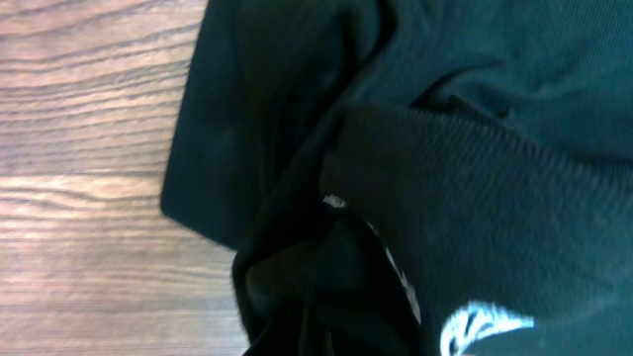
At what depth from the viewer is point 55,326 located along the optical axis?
7.00 inches

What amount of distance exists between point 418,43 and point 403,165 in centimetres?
5.5

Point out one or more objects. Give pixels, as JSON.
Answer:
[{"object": "small white logo", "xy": [488, 326]}]

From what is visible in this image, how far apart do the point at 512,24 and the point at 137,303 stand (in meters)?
0.227

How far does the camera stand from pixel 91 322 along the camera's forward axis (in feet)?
0.581

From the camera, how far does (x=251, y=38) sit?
0.134 metres

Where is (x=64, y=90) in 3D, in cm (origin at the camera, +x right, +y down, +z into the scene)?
(-11.2, -3.9, 14.1)

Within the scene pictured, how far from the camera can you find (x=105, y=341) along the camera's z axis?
0.181 m

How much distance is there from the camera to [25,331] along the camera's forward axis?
0.178m

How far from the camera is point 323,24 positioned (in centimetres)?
13.3

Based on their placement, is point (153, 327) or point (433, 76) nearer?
point (433, 76)

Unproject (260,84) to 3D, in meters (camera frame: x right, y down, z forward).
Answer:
(-0.025, -0.041, 0.138)

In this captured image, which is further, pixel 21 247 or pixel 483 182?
pixel 21 247

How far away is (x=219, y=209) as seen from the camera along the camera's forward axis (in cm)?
15.5

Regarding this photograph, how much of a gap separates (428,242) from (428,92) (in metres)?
0.066

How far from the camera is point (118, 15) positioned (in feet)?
0.433

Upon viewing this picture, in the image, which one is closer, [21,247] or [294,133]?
[294,133]
